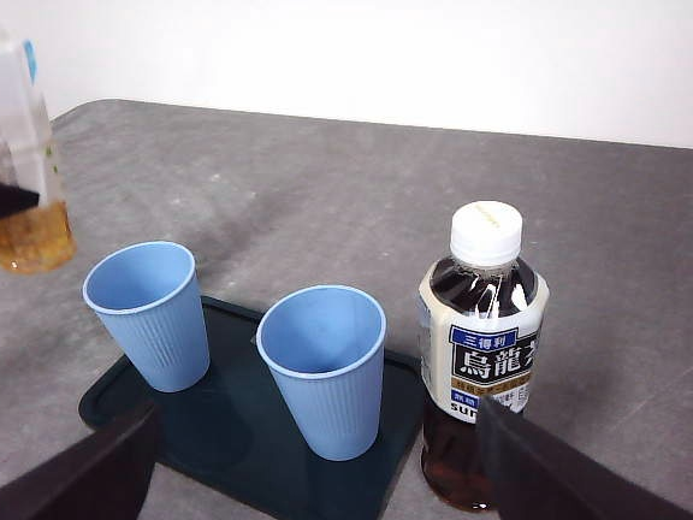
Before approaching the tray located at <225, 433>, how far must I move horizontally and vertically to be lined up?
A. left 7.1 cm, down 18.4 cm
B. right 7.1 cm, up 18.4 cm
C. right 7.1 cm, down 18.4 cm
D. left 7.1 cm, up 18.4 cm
A. left 7.1 cm, down 18.4 cm
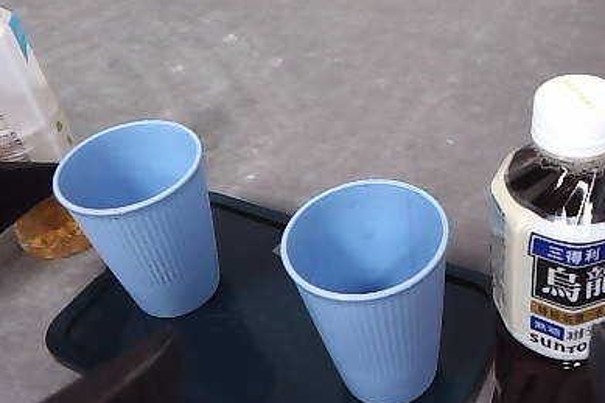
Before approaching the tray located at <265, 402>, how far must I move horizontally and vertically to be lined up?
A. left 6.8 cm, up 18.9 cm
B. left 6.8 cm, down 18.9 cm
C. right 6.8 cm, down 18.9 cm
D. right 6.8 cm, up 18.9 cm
B. left 6.8 cm, down 18.9 cm
